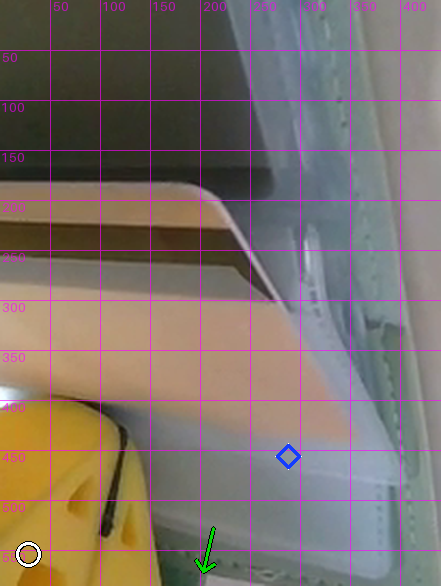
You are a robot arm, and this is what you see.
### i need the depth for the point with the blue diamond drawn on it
0.120 m

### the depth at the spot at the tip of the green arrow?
0.150 m

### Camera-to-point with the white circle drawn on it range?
0.109 m

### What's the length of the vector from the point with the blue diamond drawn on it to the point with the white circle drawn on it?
0.037 m

